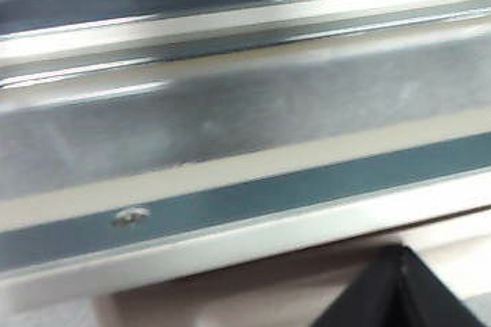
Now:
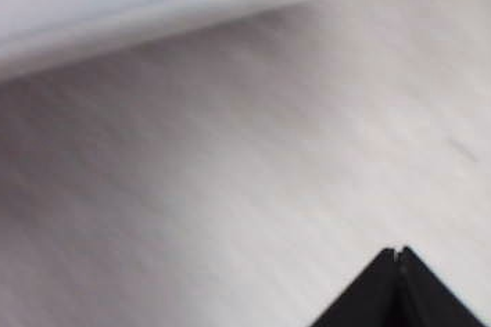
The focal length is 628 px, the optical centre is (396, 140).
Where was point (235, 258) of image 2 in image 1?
out of view
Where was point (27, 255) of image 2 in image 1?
out of view
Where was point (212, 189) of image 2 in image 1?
out of view
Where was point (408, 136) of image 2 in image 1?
out of view
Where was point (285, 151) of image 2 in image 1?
out of view
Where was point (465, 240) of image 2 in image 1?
out of view
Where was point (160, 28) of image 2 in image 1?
out of view
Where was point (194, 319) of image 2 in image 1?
out of view
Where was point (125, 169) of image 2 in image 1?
out of view
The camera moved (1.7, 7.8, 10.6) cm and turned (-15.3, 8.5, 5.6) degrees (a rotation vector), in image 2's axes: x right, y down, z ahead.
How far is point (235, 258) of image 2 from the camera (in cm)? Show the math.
Match in image 1: out of view, so can't triangulate
Depth: about 20.7 cm
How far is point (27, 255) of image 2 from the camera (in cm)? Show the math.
Match in image 1: out of view, so can't triangulate
Depth: about 18.7 cm
